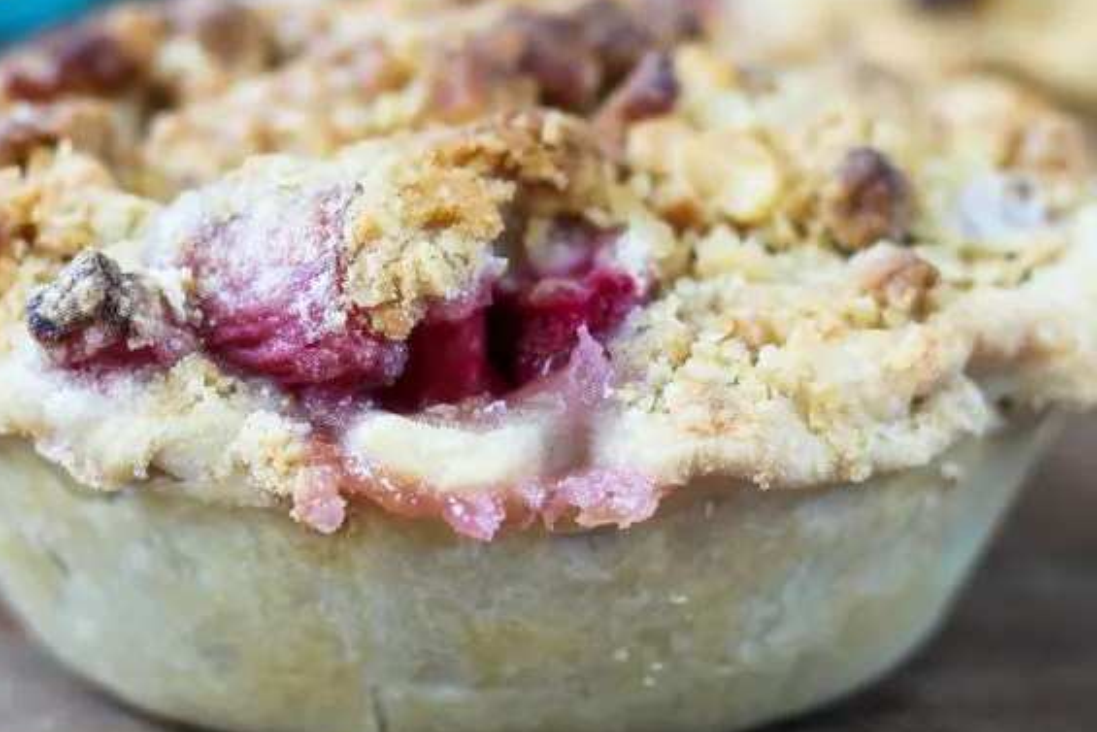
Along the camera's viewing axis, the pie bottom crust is 311mm out.
